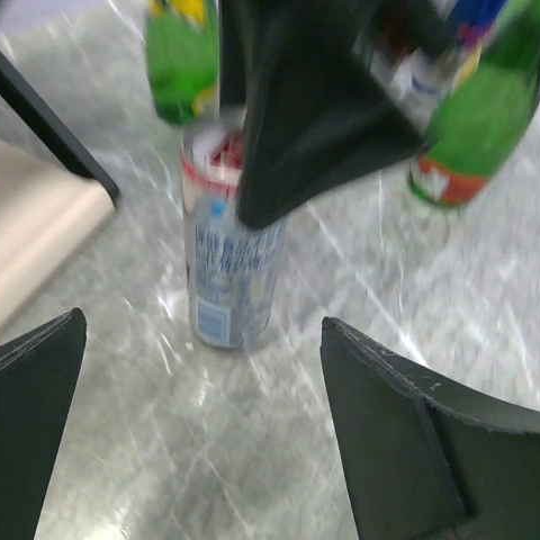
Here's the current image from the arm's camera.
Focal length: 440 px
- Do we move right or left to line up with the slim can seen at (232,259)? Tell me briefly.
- My answer: right.
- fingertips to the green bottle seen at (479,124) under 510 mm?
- Yes.
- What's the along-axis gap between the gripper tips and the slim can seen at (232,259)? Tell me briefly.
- That'd be 56 mm.
